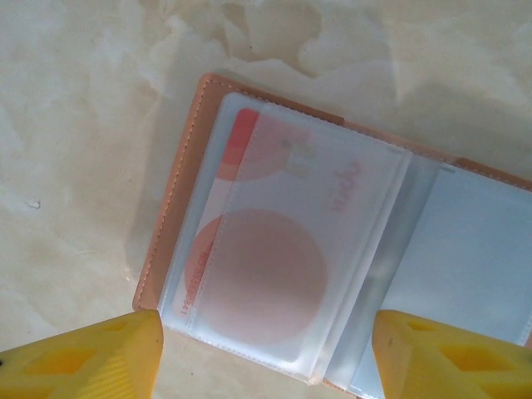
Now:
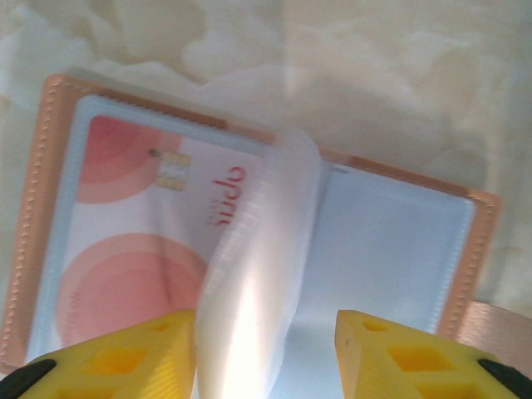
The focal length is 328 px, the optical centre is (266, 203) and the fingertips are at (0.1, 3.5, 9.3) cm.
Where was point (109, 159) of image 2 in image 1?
[247, 145]
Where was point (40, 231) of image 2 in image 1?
[181, 200]
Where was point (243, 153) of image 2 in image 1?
[362, 151]
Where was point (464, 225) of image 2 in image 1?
out of view
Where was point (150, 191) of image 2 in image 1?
[279, 175]
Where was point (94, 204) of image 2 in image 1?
[231, 181]
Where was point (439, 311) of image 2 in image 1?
out of view
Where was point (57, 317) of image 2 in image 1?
[186, 272]
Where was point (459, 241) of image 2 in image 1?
out of view
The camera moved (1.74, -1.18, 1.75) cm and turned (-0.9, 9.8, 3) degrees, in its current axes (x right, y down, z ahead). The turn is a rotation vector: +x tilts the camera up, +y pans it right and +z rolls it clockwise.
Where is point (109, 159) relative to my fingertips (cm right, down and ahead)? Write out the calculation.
In image 1: (247, 145)
Lens distortion: small
Without the rotation = (247, 145) rotated by (0.9, -9.8, -3) degrees = (186, 141)
Shift in x = 186 - 109 = 77 px
Pixels from centre = 186 - 266 = -80 px
Depth = (focal length * move right - pixels from centre * move ahead) / shift = (328 * 1.74 - (-80) * 1.75) / 77 = (570.72 - (-140)) / 77 = 710.72 / 77 = 9.2 cm
Right of the camera = (x - centre x) * depth / focal length = (109 - 266) * 9.2 / 328 = -4.4 cm
Down from the camera = (y - centre y) * depth / focal length = (159 - 203) * 9.2 / 328 = -1.2 cm
From the fingertips = (right, down, depth) - fingertips = (-4.4, -1.2, 9.2) - (0.1, 3.5, 9.3) = (-4.5, -4.7, -0.1) cm
Is that point where the fingertips would close? no
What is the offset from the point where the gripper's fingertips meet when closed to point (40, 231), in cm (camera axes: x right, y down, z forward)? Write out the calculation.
In image 1: (181, 200)
Lens distortion: small
Without the rotation = (181, 200) rotated by (0.9, -9.8, -3) degrees = (118, 201)
Shift in x = 118 - 40 = 78 px
Pixels from centre = 118 - 266 = -148 px
Depth = (focal length * move right - pixels from centre * move ahead) / shift = (328 * 1.74 - (-148) * 1.75) / 78 = (570.72 - (-259)) / 78 = 829.72 / 78 = 10.6 cm
Right of the camera = (x - centre x) * depth / focal length = (40 - 266) * 10.6 / 328 = -7.3 cm
Down from the camera = (y - centre y) * depth / focal length = (231 - 203) * 10.6 / 328 = 0.9 cm
From the fingertips = (right, down, depth) - fingertips = (-7.3, 0.9, 10.6) - (0.1, 3.5, 9.3) = (-7.4, -2.6, 1.3) cm
Is that point where the fingertips would close? no
